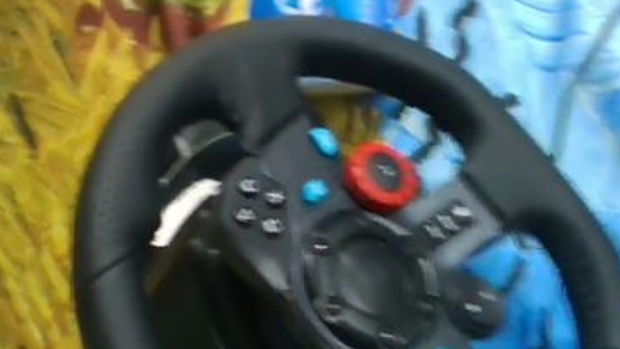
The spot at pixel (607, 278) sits 378 mm from the camera.
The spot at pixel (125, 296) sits 281 mm from the camera.
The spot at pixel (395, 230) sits 358 mm from the camera.
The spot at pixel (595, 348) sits 363 mm from the camera.
